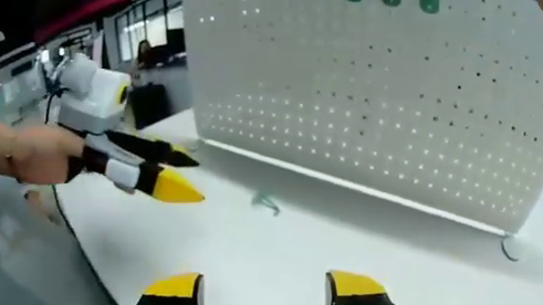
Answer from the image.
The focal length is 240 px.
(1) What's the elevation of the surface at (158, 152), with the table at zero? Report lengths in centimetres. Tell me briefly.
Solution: It's 11.9 centimeters up.
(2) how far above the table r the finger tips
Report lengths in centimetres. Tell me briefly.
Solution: The drop is 12.7 centimeters.
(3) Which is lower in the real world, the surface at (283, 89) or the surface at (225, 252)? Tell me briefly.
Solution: The surface at (225, 252) is lower.
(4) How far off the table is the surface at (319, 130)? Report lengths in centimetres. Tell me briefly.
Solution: It's 8.9 centimeters up.
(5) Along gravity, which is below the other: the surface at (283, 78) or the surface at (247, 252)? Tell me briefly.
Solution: It's the surface at (247, 252).
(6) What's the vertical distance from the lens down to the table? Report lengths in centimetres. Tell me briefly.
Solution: The camera is at 24.2 centimeters.
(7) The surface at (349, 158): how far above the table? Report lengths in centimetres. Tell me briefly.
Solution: Its height is 5.5 centimeters.
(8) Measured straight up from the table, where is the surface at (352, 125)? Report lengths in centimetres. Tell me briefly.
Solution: Its height is 11.1 centimeters.
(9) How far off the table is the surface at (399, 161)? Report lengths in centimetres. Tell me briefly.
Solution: It's 7.4 centimeters up.
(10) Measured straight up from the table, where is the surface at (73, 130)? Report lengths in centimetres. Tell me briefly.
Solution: Its height is 18.4 centimeters.
